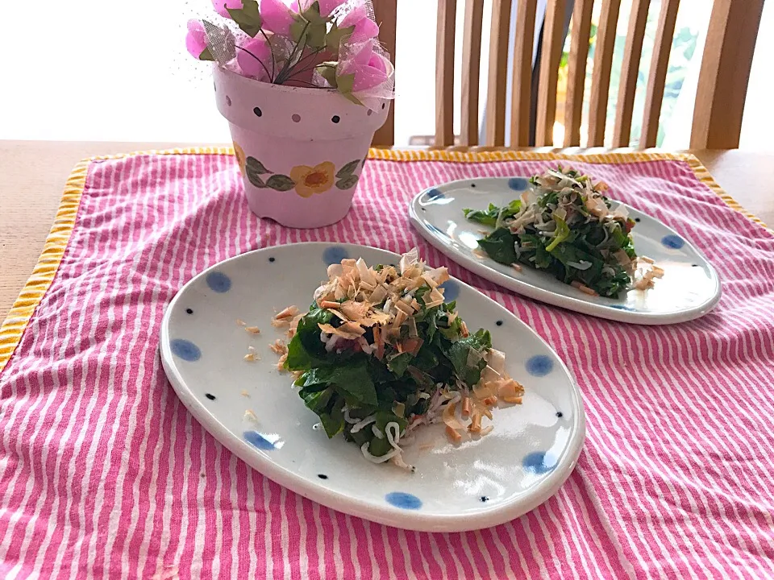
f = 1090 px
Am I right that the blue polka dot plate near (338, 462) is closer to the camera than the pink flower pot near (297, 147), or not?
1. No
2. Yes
2
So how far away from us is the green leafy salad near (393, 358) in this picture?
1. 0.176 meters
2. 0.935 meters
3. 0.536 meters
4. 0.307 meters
3
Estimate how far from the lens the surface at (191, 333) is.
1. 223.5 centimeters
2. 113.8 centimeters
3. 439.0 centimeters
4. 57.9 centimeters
4
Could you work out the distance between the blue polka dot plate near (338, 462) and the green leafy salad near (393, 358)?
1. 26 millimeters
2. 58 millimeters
2
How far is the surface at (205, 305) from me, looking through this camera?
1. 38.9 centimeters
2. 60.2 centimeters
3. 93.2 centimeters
2
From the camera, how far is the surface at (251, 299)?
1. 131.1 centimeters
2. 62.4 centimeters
2
